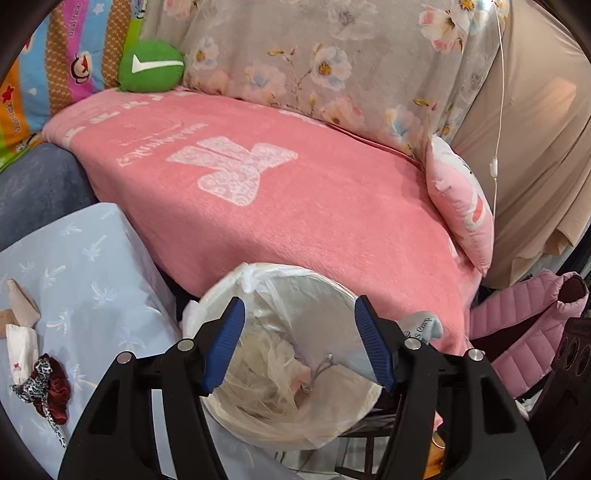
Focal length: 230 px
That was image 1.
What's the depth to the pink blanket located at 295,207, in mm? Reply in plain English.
From the lens, the pink blanket located at 295,207 is about 391 mm away.

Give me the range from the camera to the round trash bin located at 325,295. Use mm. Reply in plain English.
The round trash bin located at 325,295 is at a depth of 343 mm.

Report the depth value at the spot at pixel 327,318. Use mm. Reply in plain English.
The camera sees the spot at pixel 327,318 at a depth of 358 mm.

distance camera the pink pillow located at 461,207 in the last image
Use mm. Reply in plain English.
The pink pillow located at 461,207 in the last image lies at roughly 475 mm from the camera.

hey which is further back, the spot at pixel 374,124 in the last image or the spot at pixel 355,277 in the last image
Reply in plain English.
For the spot at pixel 374,124 in the last image versus the spot at pixel 355,277 in the last image, the deeper object is the spot at pixel 374,124 in the last image.

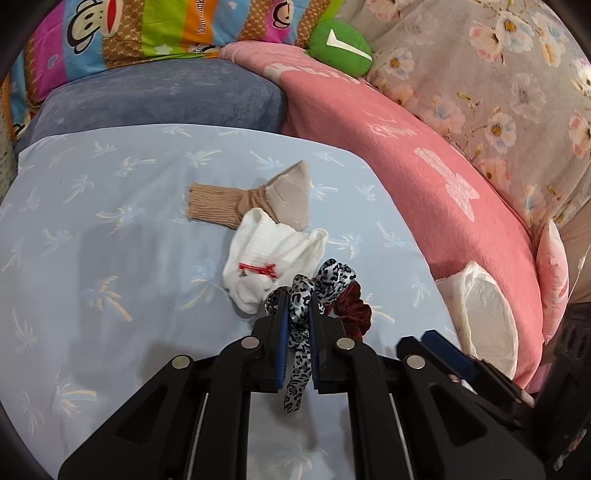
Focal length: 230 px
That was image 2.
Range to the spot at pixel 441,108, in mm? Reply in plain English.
In camera coordinates, the spot at pixel 441,108 has a depth of 756 mm.

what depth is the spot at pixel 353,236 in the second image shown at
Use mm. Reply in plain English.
The distance from the camera to the spot at pixel 353,236 in the second image shown is 273 mm.

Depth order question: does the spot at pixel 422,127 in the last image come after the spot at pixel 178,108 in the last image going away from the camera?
Yes.

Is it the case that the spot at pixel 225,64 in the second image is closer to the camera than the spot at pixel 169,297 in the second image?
No.

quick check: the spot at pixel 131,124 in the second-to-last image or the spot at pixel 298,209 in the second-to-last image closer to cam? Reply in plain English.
In the depth comparison of the spot at pixel 131,124 in the second-to-last image and the spot at pixel 298,209 in the second-to-last image, the closer one is the spot at pixel 298,209 in the second-to-last image.

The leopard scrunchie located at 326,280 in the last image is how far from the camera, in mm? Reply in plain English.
The leopard scrunchie located at 326,280 in the last image appears at a camera distance of 152 mm.

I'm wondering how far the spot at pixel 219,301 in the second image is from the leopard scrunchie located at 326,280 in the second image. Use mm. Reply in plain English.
The leopard scrunchie located at 326,280 in the second image and the spot at pixel 219,301 in the second image are 87 mm apart.

